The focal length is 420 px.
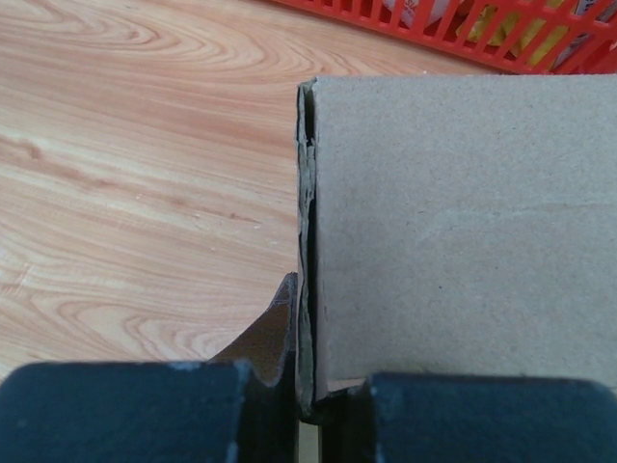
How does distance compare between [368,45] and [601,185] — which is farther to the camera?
[368,45]

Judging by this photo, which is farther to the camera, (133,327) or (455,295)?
(133,327)

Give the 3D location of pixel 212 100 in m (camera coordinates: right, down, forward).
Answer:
(-0.069, -0.093, 0.299)

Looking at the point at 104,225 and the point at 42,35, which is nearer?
the point at 104,225

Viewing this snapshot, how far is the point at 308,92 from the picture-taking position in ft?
0.26

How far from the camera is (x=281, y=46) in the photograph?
0.31m

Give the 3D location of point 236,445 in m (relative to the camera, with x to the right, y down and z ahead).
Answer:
(-0.005, 0.015, 0.030)

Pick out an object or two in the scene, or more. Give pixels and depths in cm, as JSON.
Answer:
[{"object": "wall", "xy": [306, 290], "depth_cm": 6.7}]

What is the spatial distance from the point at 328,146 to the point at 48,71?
0.33 metres

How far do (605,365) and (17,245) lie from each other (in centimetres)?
31.2

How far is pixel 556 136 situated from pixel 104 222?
0.874ft

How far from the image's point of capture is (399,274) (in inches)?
2.44

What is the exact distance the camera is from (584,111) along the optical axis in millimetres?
75

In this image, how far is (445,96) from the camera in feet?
0.25

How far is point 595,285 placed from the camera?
2.40 inches

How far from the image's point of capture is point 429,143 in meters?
0.07

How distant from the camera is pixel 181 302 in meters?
0.26

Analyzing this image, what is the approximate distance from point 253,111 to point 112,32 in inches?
5.22
